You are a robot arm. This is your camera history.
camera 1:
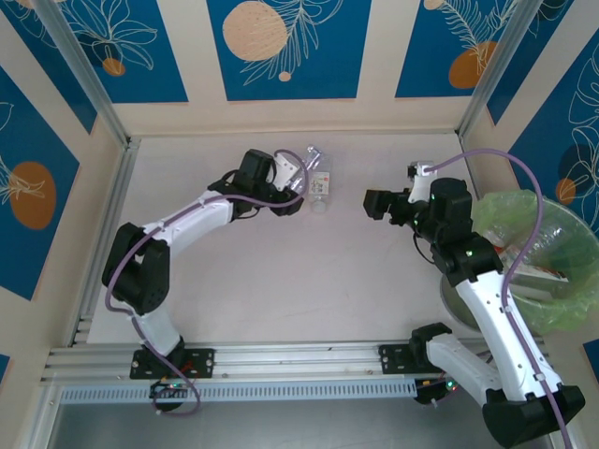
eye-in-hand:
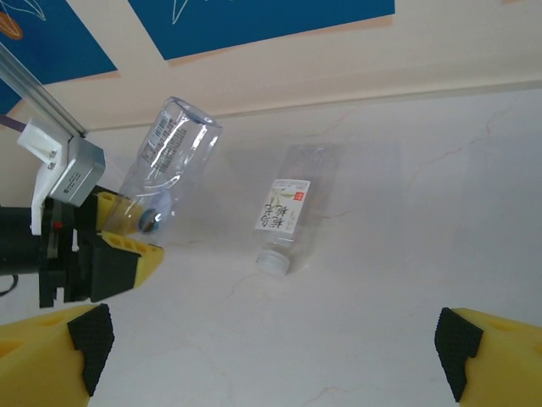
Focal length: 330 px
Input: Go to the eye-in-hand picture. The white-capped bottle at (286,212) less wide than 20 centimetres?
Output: Yes.
